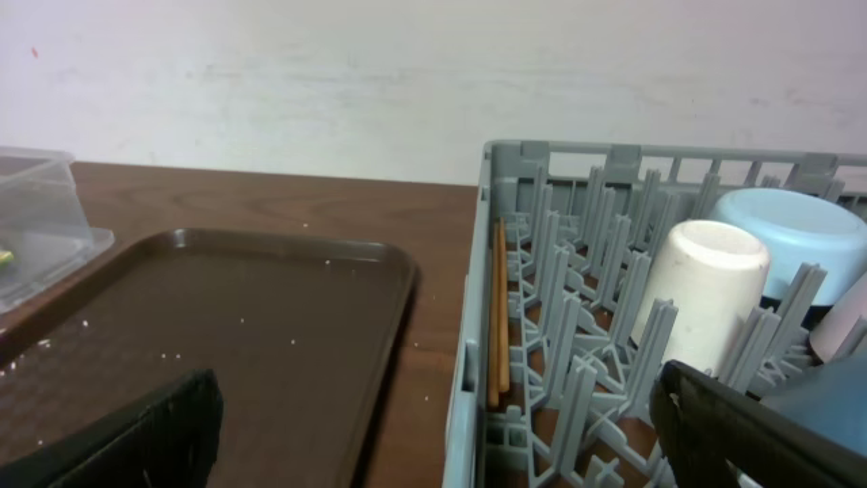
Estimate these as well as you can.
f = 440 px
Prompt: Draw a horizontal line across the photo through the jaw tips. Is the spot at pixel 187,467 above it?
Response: no

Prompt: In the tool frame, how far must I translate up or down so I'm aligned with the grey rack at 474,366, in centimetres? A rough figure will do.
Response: 7 cm down

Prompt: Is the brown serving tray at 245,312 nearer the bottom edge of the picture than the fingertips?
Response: no

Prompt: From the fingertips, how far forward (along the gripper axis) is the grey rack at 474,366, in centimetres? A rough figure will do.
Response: approximately 9 cm

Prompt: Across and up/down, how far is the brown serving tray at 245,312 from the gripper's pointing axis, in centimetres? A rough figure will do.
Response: 16 cm to the left, then 14 cm down

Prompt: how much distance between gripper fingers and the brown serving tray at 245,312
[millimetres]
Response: approximately 324 mm

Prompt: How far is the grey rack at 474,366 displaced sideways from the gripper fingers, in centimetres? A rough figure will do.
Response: 2 cm to the right

